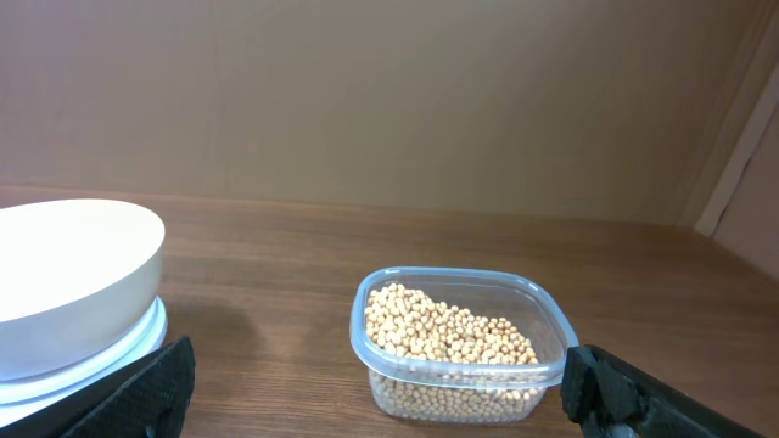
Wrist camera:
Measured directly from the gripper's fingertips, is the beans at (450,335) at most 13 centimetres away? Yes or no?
No.
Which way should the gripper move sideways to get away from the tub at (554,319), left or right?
left
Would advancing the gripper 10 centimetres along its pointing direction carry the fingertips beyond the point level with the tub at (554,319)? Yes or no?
No.
